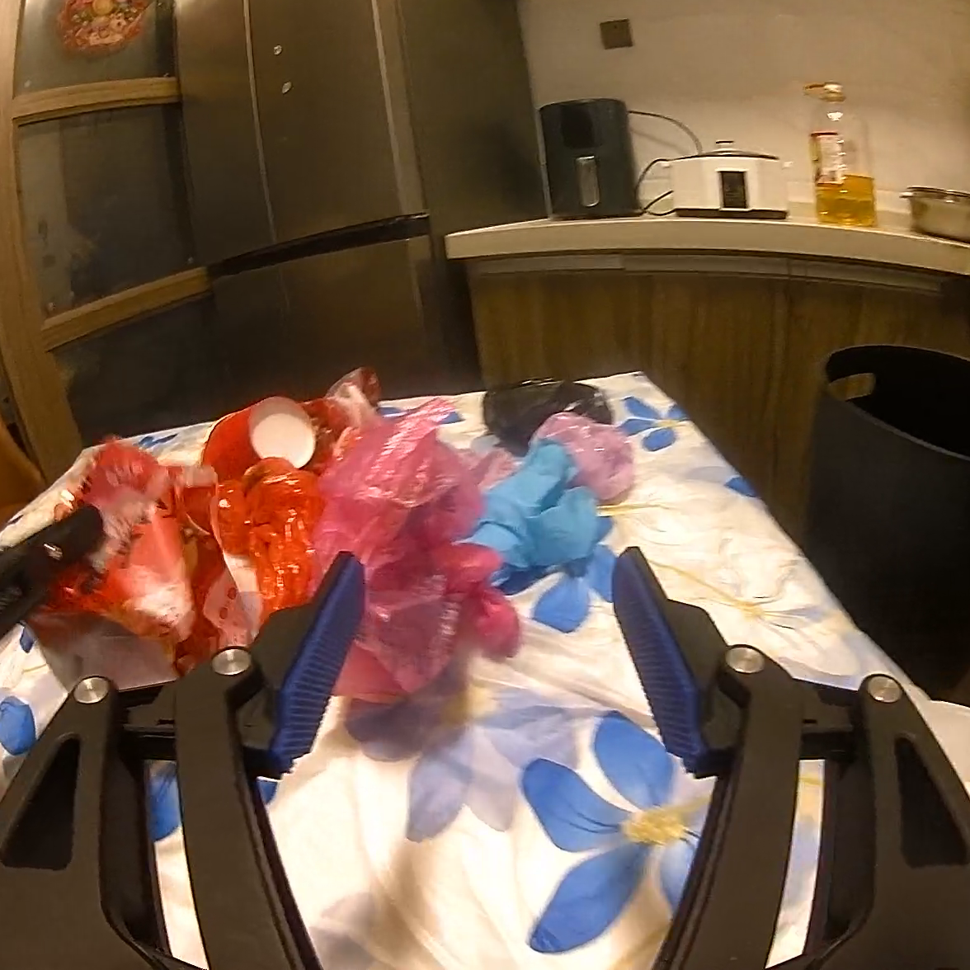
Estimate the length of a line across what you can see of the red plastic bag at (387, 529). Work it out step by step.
Real span ≈ 9.5 cm
Edges: (358, 433), (433, 678)
Span in the image = sqrt((433 - 358)^2 + (678 - 433)^2) = 256 px
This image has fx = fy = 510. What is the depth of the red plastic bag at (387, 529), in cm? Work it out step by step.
Distance = focal length * real span / span in the image = 510 * 9.5 / 256 = 18.9 cm
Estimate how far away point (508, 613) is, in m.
0.208
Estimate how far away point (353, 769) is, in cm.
17.1
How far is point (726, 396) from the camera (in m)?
0.842
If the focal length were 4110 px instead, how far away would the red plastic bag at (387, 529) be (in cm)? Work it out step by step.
Distance = focal length * real span / span in the image = 4110 * 9.5 / 256 = 152.5 cm
